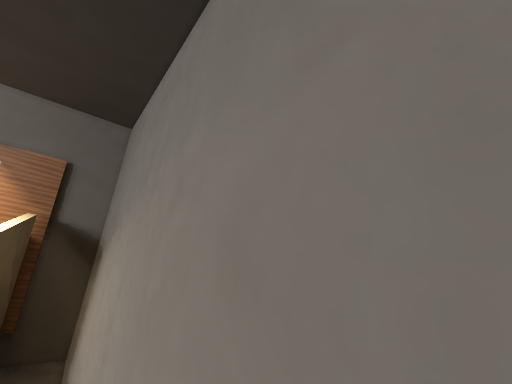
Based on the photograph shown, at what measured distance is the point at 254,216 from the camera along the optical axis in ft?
1.10

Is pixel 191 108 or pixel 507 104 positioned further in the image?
pixel 191 108

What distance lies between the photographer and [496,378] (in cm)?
12.2

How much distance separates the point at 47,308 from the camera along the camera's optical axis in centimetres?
280.2

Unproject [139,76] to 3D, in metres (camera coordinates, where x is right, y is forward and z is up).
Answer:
(-0.845, 1.738, 0.837)

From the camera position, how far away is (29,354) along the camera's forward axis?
2726 mm

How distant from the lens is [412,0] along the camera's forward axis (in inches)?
8.42

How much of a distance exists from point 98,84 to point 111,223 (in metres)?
1.24

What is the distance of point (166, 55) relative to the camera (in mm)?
1414

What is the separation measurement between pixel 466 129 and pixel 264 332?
25.8 centimetres

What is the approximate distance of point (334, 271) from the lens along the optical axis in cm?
21.2

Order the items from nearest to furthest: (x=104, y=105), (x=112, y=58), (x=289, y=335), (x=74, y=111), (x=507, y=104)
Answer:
(x=507, y=104) < (x=289, y=335) < (x=112, y=58) < (x=104, y=105) < (x=74, y=111)

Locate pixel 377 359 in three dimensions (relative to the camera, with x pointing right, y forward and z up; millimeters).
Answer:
(85, 168, -117)

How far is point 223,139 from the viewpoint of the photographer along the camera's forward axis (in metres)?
0.50

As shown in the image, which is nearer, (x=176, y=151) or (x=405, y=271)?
(x=405, y=271)

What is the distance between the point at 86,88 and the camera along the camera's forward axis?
217.4 centimetres

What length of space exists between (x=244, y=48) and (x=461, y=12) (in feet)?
1.41

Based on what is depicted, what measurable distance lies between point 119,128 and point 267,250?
3509 millimetres

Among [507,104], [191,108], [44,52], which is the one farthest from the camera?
[44,52]

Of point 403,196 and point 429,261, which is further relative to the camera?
point 403,196

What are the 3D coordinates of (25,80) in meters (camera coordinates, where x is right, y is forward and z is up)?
(-2.217, 2.305, 1.072)

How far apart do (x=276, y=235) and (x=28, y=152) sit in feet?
11.40

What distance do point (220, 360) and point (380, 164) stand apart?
314 mm
